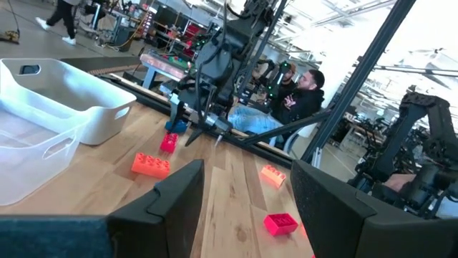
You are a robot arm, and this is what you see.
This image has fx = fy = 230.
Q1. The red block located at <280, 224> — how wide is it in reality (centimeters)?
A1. 3.6 cm

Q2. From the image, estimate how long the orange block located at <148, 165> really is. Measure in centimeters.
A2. 6.3 cm

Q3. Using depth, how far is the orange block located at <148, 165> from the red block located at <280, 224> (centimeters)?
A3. 26.3 cm

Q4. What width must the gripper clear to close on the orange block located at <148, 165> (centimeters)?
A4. 3.2 cm

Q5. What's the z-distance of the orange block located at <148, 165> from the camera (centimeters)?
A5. 41.1 cm

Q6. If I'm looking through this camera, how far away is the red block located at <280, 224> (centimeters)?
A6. 42.6 cm

